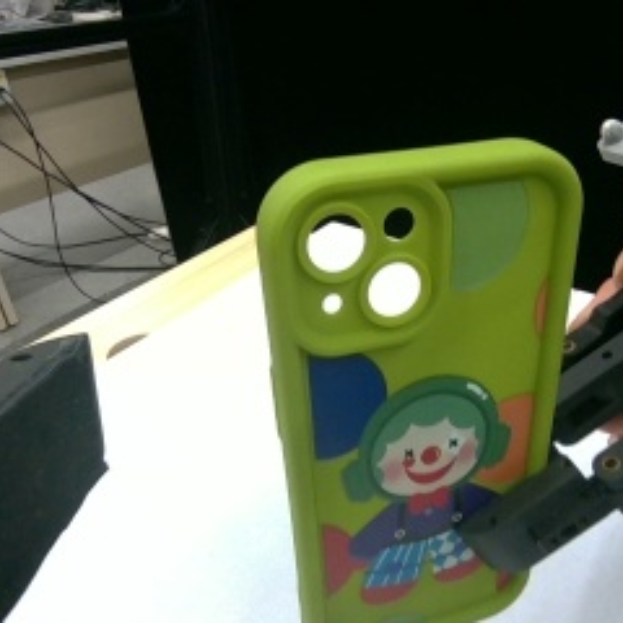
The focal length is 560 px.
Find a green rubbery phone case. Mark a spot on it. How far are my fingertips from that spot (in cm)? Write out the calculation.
Where the fingertips would meet: pixel (373, 349), depth ~ 11.4 cm
Green rubbery phone case: pixel (377, 382), depth ~ 13.6 cm
Ahead = object depth - fingertip depth = 13.6 - 11.4 = 2.2 cm
Right of the fingertips ~ 0.3 cm
Down from the fingertips ~ 1.0 cm
Distance = sqrt(ahead**2 + right**2 + down**2) = sqrt(2.2**2 + 0.3**2 + 1.0**2) = 2.4 cm
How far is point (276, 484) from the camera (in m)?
0.310
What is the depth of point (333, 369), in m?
0.131
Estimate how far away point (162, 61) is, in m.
1.214
